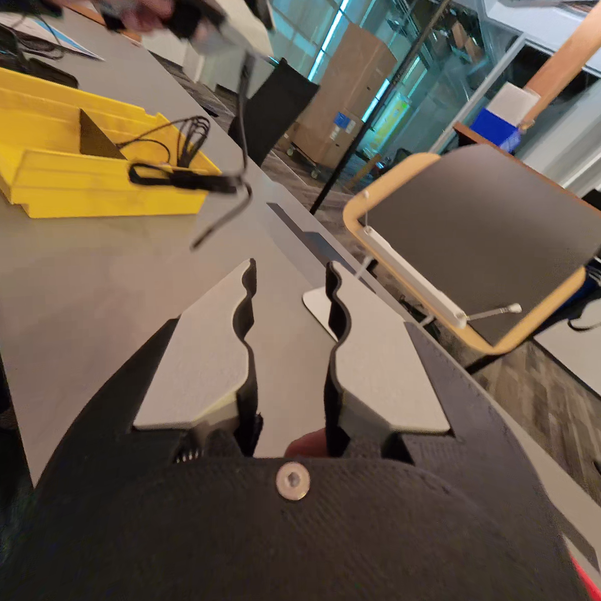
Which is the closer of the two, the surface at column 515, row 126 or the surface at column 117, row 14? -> The surface at column 117, row 14.
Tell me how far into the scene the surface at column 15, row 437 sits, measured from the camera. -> About 25.5 centimetres.
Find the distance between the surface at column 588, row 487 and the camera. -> About 206.3 centimetres.
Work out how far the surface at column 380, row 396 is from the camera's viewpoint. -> About 7.1 centimetres.
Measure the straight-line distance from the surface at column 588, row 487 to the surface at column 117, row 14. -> About 323.4 centimetres.
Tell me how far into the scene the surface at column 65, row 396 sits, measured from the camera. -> About 24.6 centimetres.
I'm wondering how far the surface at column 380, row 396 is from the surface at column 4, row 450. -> About 35.1 centimetres.
